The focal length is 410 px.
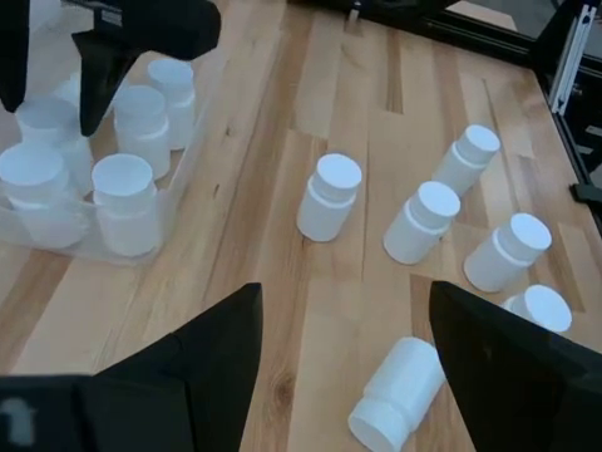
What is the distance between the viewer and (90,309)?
27.9 cm

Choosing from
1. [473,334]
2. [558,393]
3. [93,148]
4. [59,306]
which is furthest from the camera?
[93,148]

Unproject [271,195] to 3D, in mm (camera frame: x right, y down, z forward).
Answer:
(-27, -28, 372)

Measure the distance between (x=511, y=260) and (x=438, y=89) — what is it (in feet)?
1.017

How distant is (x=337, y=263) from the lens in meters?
0.344

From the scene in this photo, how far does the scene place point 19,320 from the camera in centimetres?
26.5

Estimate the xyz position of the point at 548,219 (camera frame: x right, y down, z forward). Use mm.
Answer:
(273, -8, 436)

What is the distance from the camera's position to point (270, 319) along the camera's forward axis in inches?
11.85

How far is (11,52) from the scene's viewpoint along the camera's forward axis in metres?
0.257

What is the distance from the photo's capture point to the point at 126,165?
0.264 metres

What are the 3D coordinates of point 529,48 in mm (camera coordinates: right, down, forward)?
(369, -286, 640)

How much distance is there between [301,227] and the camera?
0.350m

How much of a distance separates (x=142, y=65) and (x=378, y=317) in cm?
35.8

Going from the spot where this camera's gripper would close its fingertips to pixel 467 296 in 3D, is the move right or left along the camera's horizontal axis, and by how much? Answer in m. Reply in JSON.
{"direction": "right", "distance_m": 0.025}

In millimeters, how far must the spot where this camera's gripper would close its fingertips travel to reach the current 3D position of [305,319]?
204

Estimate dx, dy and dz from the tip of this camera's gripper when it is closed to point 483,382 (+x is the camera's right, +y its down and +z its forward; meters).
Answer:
(0.022, 0.010, -0.031)

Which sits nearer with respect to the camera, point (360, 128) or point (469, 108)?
point (360, 128)

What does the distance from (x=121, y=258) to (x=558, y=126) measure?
58.2cm

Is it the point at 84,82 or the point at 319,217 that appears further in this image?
the point at 319,217

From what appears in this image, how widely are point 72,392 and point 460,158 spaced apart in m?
0.396

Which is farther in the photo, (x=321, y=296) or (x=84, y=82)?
(x=321, y=296)

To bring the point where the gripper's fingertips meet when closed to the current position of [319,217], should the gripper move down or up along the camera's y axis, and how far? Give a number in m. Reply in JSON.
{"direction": "up", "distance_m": 0.027}

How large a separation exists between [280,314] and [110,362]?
0.382 ft

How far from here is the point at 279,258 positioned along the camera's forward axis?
0.334 meters

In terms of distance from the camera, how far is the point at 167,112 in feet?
1.116

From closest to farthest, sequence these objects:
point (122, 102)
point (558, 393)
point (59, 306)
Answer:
point (558, 393) → point (59, 306) → point (122, 102)

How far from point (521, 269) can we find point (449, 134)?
0.219 metres
